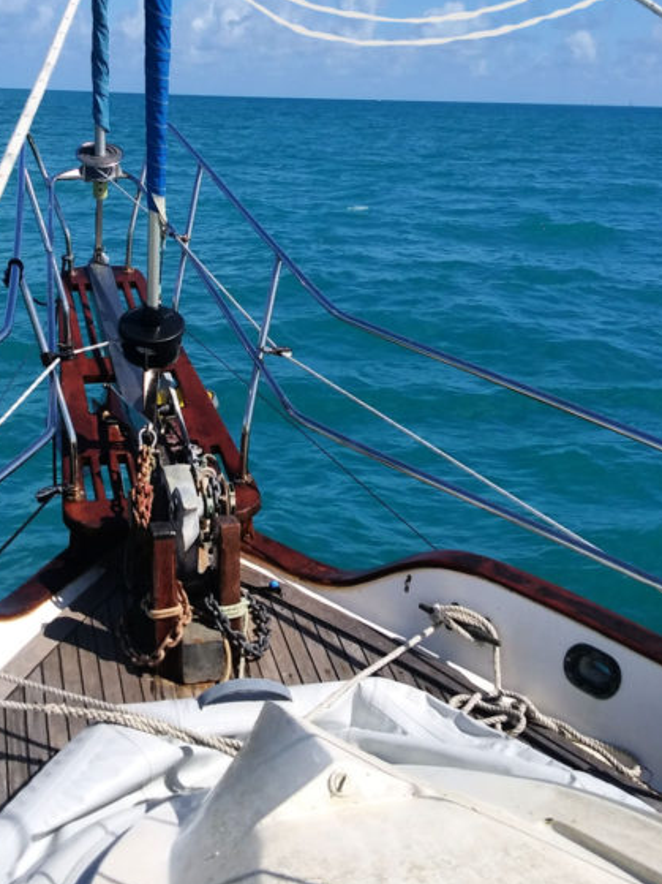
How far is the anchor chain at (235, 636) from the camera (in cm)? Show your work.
Edge pixels: (207, 596), (257, 662)
Physical size ≈ 36.0 cm
Apparent size = √((257 − 207)² + (662 − 596)²) = 83 px
Focal length ≈ 940 px
Depth = focal length × physical size ÷ apparent size = 940 × 36.0 ÷ 83 = 407.7 cm
